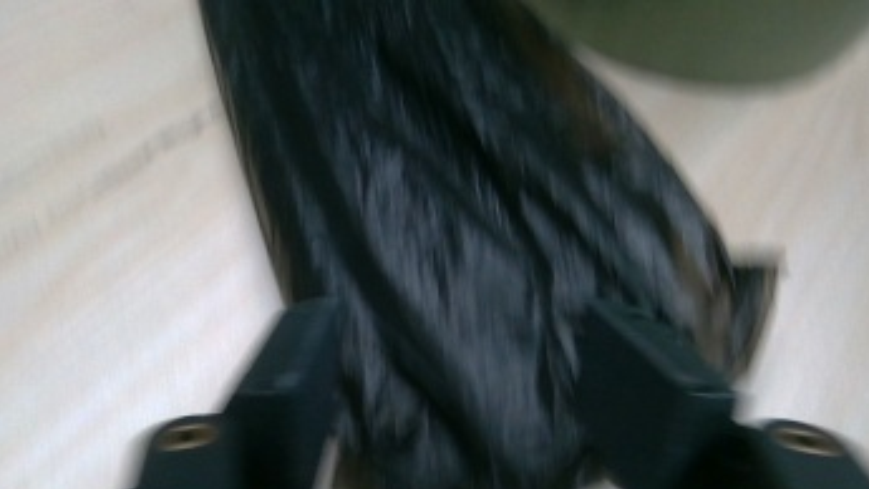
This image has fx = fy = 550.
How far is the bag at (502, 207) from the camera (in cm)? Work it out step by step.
Actual size ~ 14.0 cm
Endpoints: (280, 289), (659, 150)
Apparent size = sqrt((659 - 280)**2 + (289 - 150)**2) = 404 px
Distance = focal length * actual size / apparent size = 550 * 14.0 / 404 = 19.1 cm
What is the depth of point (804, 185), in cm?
20.0
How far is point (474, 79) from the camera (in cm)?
19.6
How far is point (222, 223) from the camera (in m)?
0.185
